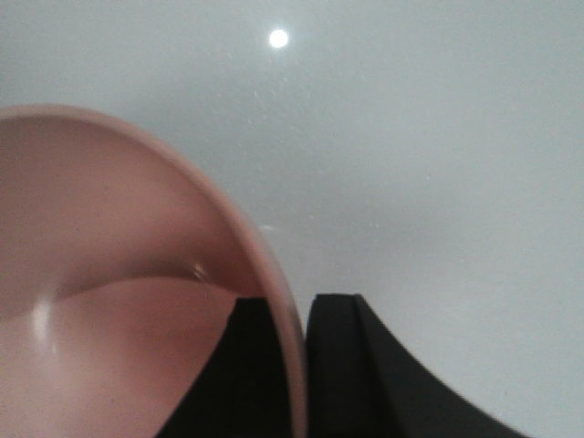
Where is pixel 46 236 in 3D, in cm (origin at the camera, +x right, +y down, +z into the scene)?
(-7.8, 0.9, 14.6)

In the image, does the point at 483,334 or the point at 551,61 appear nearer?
the point at 483,334

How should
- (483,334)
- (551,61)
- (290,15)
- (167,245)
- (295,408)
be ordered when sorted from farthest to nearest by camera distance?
(290,15), (551,61), (483,334), (167,245), (295,408)

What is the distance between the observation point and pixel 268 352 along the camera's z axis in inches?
3.49

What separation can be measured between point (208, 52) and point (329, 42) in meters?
0.073

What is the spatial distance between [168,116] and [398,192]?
140 mm

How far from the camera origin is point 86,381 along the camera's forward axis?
0.493ft

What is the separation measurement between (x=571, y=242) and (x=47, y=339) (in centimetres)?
23.4

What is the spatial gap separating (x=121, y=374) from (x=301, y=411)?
0.308ft

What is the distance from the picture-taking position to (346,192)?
9.57 inches

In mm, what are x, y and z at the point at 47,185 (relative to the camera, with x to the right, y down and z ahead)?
(-72, -7, 135)

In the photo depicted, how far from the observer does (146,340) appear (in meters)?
0.152

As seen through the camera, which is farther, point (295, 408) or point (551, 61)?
point (551, 61)

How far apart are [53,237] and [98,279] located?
0.067ft

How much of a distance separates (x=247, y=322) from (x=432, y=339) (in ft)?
0.505

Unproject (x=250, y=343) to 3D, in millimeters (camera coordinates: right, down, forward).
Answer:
(-8, 28, 92)

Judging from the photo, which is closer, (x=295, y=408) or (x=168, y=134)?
(x=295, y=408)

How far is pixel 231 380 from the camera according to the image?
0.080 meters

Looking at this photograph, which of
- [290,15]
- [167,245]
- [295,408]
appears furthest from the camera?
[290,15]

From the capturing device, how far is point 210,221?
0.486 ft

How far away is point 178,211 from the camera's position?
14.6 centimetres

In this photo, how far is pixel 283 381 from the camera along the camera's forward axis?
8.1 centimetres

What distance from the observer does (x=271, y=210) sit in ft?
0.808
